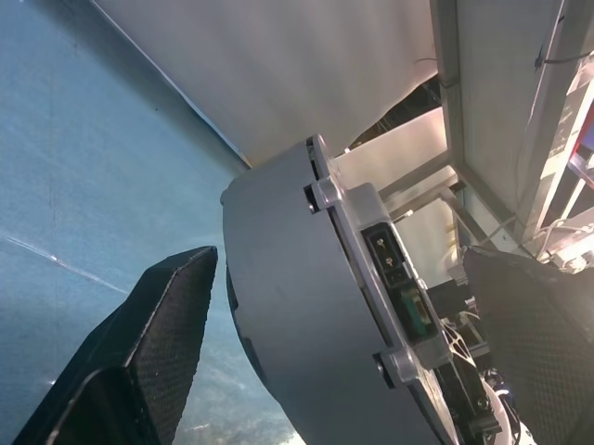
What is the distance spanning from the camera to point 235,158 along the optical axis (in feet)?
2.243

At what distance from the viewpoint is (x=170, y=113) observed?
49.0 centimetres

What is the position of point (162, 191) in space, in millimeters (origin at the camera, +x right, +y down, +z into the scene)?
(-121, -30, 324)

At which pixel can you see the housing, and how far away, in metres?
(297, 306), 0.076 metres

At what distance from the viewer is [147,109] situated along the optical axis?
1.336 ft

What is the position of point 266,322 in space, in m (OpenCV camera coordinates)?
(-0.007, 0.021, 0.077)

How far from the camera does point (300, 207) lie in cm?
8.2

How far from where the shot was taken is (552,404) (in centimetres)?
6.8

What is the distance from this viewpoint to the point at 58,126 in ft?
0.795

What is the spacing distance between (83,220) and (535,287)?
22.5cm

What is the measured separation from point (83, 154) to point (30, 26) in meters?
0.130

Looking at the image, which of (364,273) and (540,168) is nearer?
(364,273)

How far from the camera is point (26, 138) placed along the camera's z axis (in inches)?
8.25

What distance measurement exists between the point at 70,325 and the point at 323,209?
0.490 ft

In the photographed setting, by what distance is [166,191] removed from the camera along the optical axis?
13.05 inches

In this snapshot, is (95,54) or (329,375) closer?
(329,375)

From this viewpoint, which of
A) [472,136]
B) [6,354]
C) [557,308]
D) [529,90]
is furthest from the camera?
[472,136]
